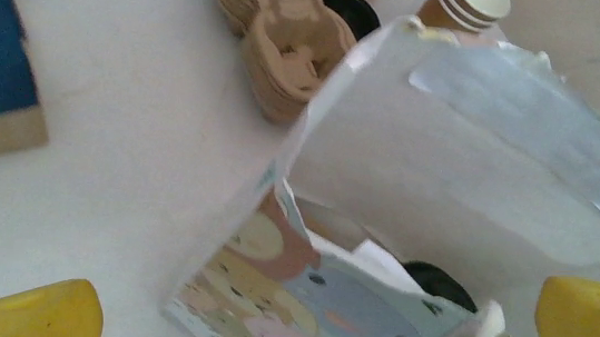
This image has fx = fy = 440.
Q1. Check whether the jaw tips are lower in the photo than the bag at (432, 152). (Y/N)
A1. Y.

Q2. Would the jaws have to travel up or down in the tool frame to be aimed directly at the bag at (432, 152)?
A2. Down.

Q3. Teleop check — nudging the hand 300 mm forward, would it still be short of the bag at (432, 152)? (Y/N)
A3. N.

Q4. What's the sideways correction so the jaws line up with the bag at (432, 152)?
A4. Right 74 mm.

